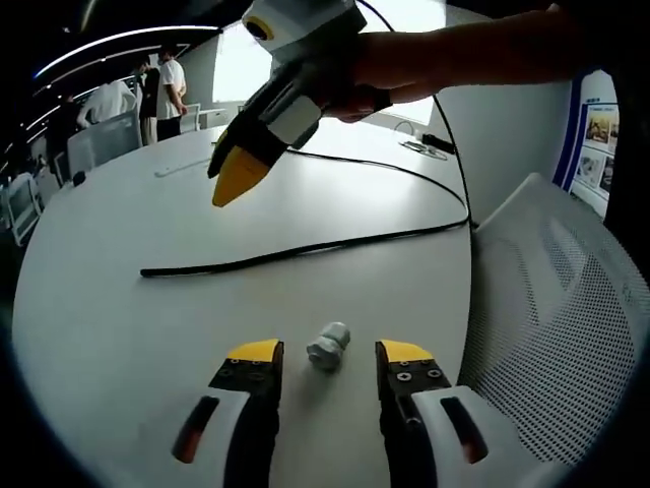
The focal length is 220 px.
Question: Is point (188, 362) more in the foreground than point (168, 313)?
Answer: yes

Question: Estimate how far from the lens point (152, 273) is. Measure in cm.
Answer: 15.9 cm

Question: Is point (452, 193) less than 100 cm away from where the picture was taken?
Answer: yes

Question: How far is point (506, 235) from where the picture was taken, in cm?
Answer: 23.5 cm

